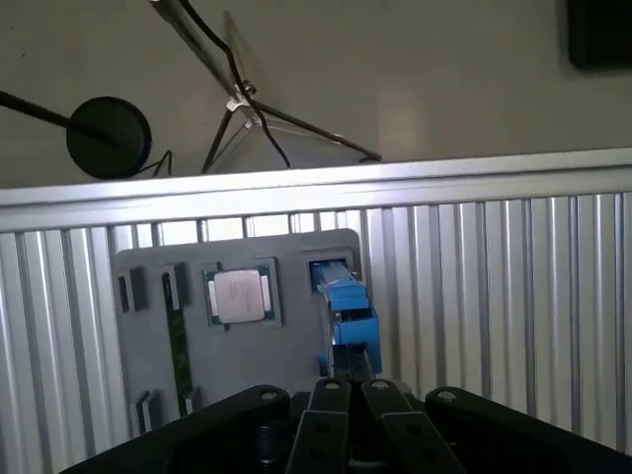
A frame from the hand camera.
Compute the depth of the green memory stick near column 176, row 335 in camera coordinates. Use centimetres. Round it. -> The camera is separated from the green memory stick near column 176, row 335 by 32 cm.
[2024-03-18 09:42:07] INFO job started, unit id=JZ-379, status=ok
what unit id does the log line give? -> the unit id is JZ-379.
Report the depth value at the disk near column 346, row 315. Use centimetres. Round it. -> The image puts the disk near column 346, row 315 at a depth of 19 cm.
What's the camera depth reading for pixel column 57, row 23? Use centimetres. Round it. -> The z-distance from the camera to pixel column 57, row 23 is 114 cm.
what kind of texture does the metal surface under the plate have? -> it has long parallel ridges and grooves.
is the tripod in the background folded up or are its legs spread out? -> its legs are spread out.
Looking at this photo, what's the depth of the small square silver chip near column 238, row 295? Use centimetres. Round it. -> The camera sees the small square silver chip near column 238, row 295 at a depth of 32 cm.
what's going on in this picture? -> a black gripper is reaching toward a grey plate that holds a square chip, a thin green stick and a blue part, all on a ridged metal surface.
